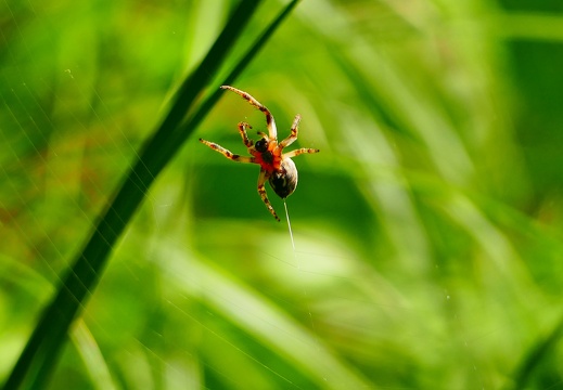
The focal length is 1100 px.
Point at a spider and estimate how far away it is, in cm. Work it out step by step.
Position in the image: (267, 154)
Endpoints: (229, 86), (289, 195)
Span in pixels = sqrt((289 - 229)^2 + (195 - 86)^2) = 124 px
Actual span: about 1.7 cm
Depth = focal length * actual span / span in pixels = 1100 * 1.7 / 124 = 15.1 cm
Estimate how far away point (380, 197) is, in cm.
16.7
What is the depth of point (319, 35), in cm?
15.5
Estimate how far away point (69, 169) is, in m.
0.146
